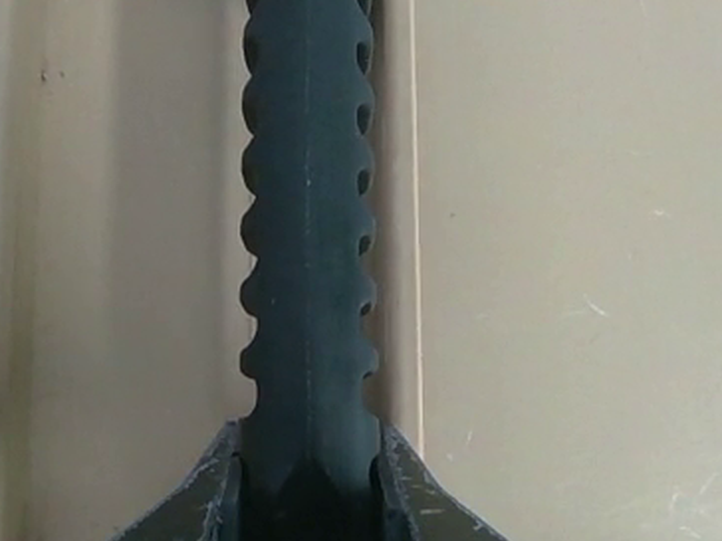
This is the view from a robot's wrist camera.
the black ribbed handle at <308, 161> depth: 5.0 in
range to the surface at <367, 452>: 4.7 in
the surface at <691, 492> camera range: 6.4 in
